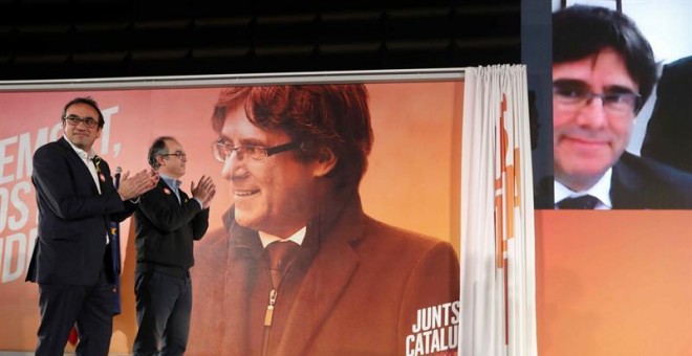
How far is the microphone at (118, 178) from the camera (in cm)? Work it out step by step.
Edges: (120, 166), (116, 188)
Actual size parallel to the image plane: about 13.9 cm
Size in pixels = sqrt((120 - 116)^2 + (188 - 166)^2) = 22 px
Focal length: about 830 px
Depth = focal length * actual size / size in pixels = 830 * 13.9 / 22 = 524.4 cm
